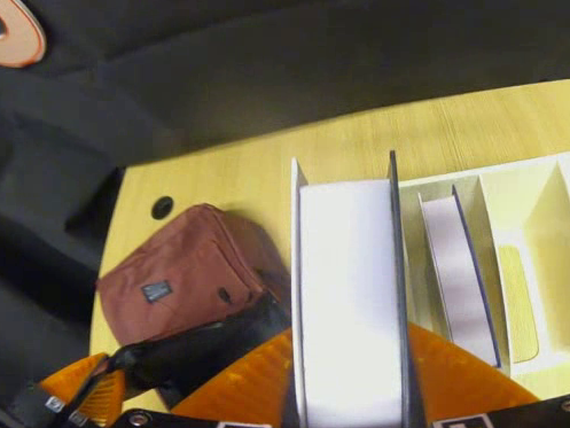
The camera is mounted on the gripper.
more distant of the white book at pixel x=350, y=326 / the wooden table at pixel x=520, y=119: The wooden table.
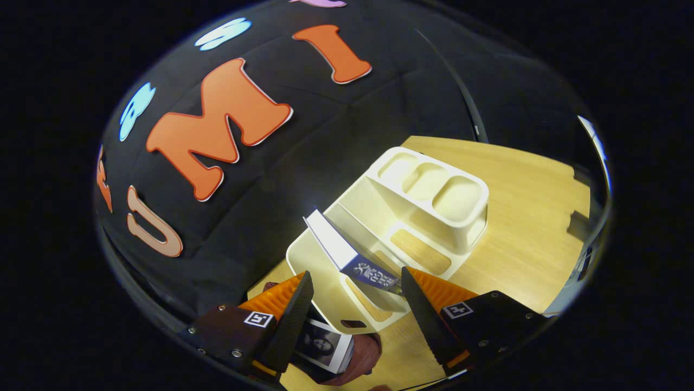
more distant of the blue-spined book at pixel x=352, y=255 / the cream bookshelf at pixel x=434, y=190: The cream bookshelf.
